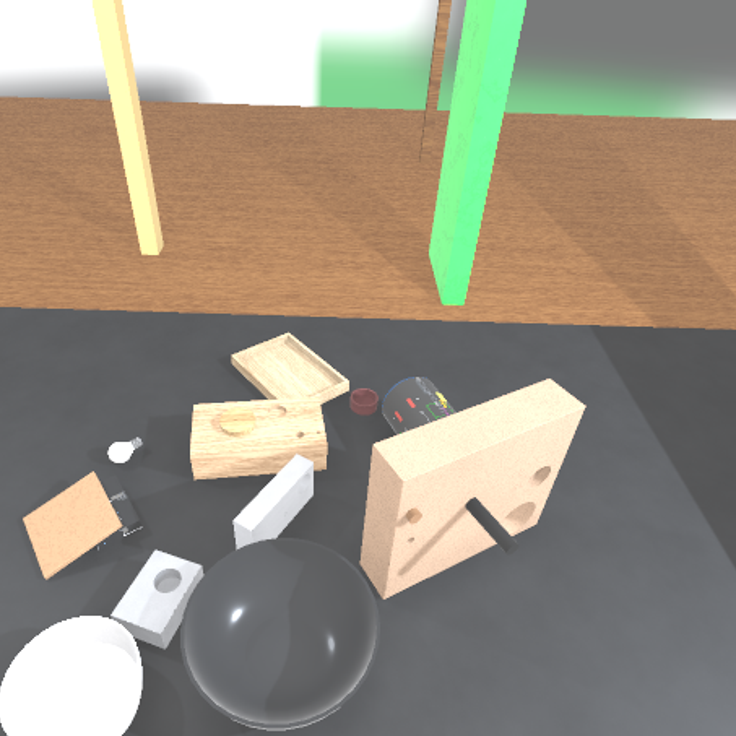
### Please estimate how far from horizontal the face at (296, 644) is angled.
0°

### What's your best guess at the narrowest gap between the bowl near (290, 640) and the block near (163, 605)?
2.7 centimetres

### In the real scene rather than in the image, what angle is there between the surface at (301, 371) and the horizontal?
0°

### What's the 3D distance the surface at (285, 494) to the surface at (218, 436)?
12.5 centimetres

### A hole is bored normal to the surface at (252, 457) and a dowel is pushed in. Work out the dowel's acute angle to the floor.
2°

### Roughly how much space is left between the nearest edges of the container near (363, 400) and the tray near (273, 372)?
1.8 centimetres

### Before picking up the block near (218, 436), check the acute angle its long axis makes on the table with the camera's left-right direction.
10°

